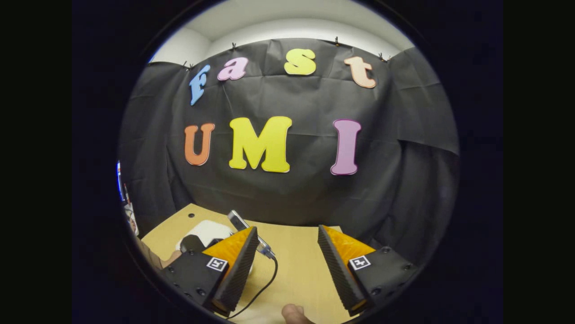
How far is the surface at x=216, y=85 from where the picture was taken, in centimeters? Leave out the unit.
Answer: 73.1
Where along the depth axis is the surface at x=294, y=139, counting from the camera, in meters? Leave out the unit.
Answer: 0.680
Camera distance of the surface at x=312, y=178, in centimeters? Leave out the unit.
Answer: 68.7
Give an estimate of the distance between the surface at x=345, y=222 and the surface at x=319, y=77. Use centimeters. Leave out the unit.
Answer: 99.0
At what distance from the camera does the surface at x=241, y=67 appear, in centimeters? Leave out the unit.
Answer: 67.9
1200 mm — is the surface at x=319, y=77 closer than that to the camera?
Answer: yes
